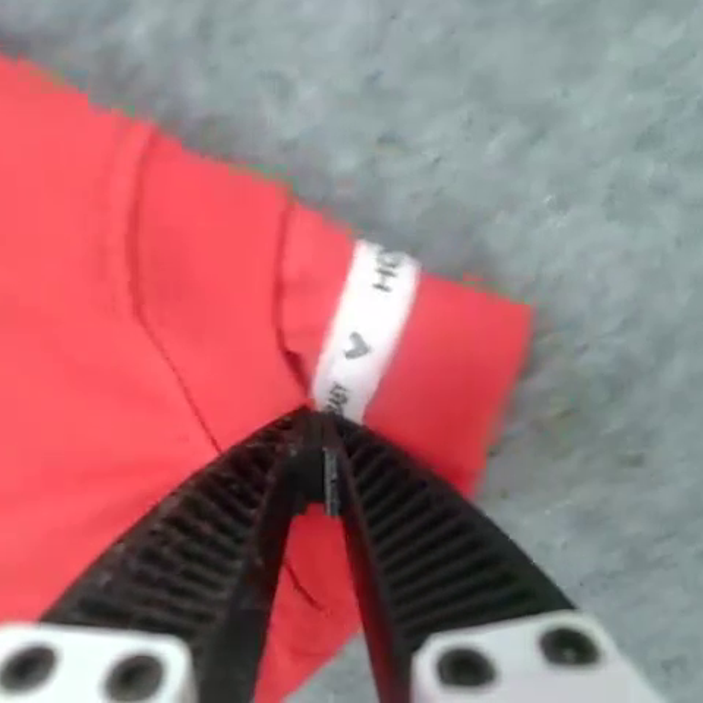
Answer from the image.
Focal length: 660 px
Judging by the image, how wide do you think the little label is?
0.5 inches
